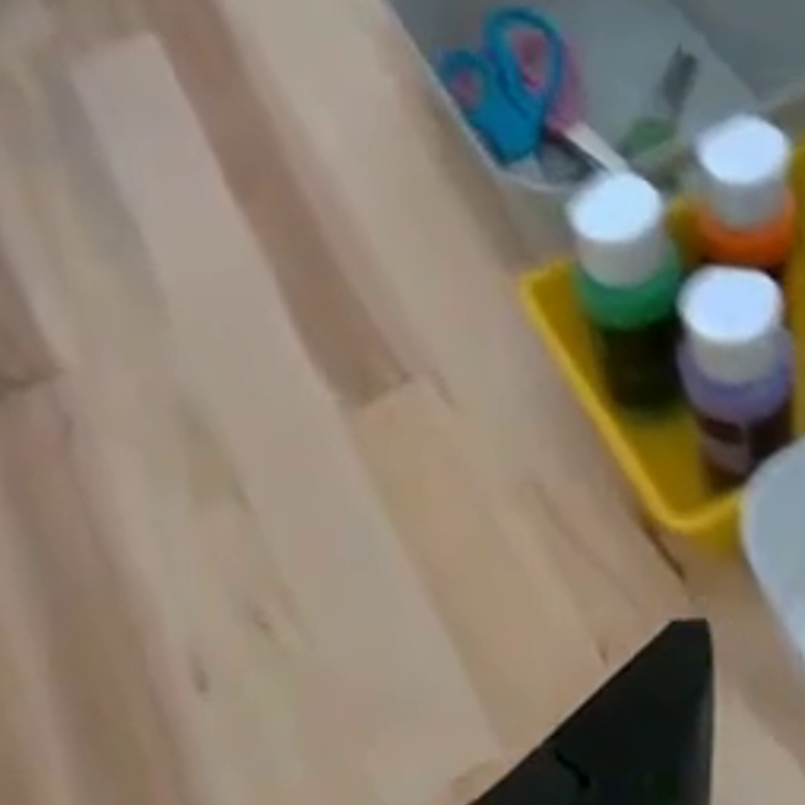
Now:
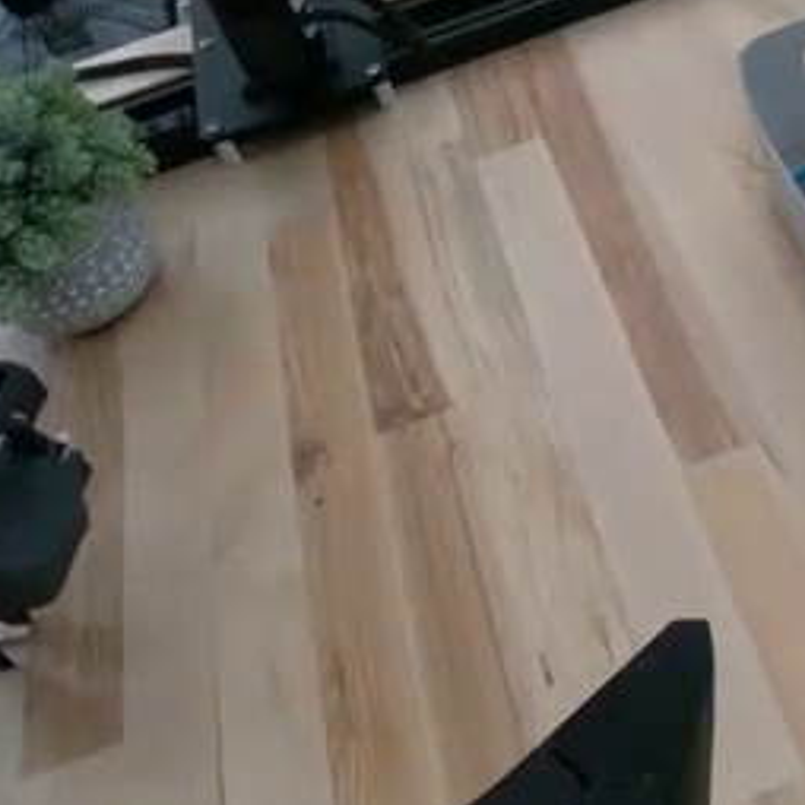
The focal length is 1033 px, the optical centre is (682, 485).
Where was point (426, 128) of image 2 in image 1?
[4, 26]
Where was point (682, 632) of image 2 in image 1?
on the gripper
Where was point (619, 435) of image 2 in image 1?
[266, 385]
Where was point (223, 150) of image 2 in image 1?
out of view
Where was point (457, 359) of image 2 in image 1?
[64, 312]
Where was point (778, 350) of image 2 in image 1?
[443, 267]
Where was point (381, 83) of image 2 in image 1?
out of view
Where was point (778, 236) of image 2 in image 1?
[436, 133]
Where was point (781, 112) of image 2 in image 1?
out of view
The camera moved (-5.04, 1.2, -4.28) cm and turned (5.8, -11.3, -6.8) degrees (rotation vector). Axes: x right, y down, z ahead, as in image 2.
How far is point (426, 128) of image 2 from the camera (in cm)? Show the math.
In image 1: (4, 26)
Lens distortion: too large to triangulate
Estimated depth ≈ 64.6 cm
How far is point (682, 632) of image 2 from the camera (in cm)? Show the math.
In image 1: it moves with the camera, so can't triangulate
Estimated depth ≈ 9.9 cm
